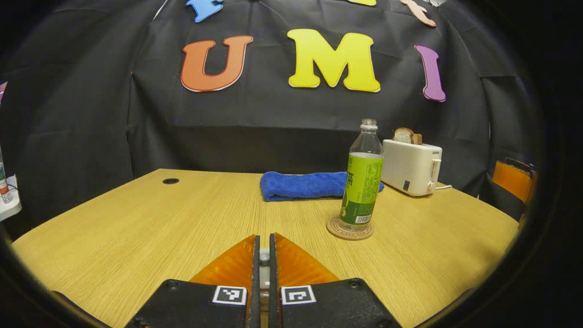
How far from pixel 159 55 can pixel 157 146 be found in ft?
1.62

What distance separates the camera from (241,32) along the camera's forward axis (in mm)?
577

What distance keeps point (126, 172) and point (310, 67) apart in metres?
0.91

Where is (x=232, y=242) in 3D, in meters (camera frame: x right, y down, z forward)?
(-0.085, 0.135, 0.248)

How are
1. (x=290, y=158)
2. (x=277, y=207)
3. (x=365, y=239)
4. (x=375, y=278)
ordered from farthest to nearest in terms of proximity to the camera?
(x=290, y=158) → (x=277, y=207) → (x=365, y=239) → (x=375, y=278)

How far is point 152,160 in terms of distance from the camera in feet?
2.09

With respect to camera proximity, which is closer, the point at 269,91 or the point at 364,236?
the point at 364,236

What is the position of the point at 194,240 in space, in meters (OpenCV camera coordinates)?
(-0.142, 0.134, 0.231)

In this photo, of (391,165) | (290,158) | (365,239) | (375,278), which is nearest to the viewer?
(375,278)

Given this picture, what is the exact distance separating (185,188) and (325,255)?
1.345ft

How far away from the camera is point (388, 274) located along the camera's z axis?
6.93 inches

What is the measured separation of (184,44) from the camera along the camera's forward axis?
0.57 metres

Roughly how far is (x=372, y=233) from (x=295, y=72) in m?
0.60

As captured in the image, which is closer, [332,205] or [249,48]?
[332,205]

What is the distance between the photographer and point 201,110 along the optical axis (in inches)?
24.07

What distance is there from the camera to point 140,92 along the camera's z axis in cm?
56.5

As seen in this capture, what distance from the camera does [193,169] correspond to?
0.67 metres

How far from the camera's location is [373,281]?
16.8 centimetres

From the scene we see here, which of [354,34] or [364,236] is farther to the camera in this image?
[354,34]

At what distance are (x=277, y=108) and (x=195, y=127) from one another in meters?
0.32

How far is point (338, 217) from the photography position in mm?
345

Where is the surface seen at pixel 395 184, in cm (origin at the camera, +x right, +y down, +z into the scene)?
(32.1, 7.2, 50.3)

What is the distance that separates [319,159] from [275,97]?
28.7 cm
